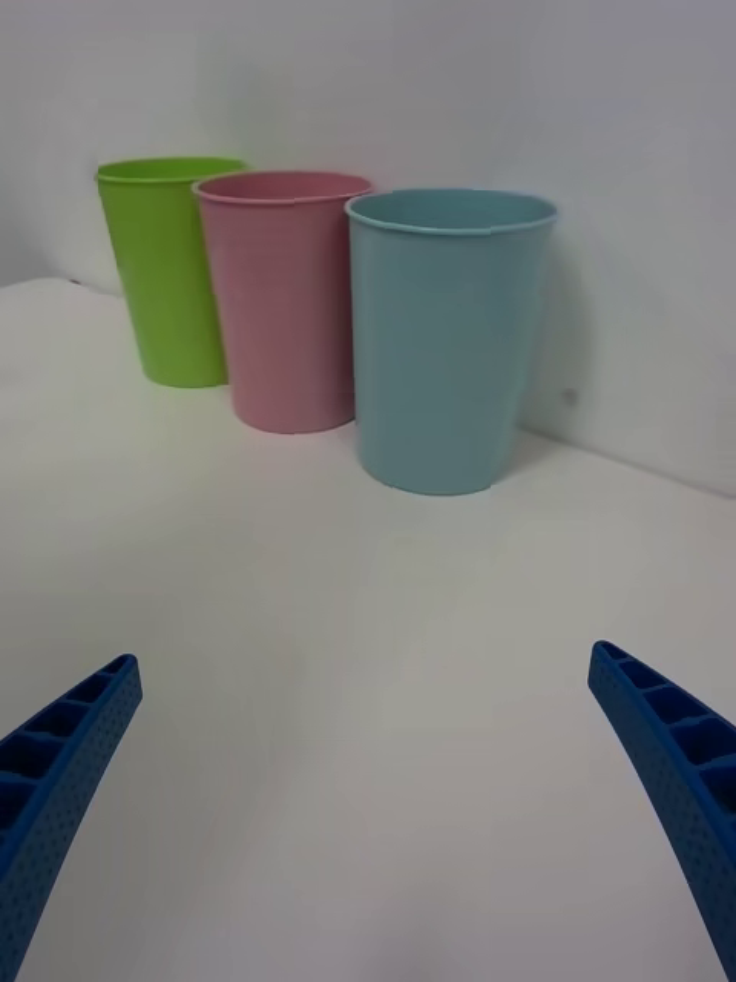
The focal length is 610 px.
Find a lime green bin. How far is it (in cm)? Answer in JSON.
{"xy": [172, 278], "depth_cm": 62.7}
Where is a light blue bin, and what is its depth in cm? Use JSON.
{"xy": [448, 355], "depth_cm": 45.5}
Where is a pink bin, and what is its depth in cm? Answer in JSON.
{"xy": [285, 309], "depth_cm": 54.1}
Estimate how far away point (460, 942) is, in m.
0.26
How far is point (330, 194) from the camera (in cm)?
60.5
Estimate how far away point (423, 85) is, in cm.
51.8
